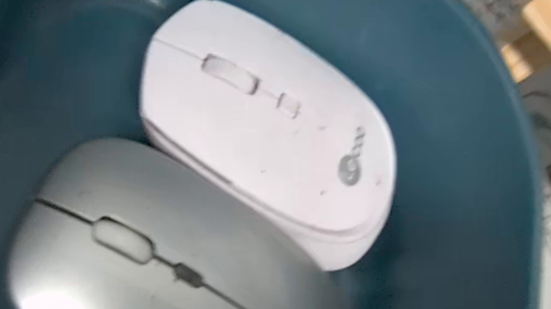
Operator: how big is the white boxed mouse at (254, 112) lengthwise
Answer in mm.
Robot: 86 mm end to end.
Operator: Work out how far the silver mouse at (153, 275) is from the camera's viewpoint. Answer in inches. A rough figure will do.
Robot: Roughly 5 in from the viewpoint.
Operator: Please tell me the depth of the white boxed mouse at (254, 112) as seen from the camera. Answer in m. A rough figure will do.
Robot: 0.15 m or so.
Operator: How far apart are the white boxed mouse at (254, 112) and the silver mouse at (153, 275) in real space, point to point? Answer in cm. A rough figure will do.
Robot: Somewhere around 5 cm.
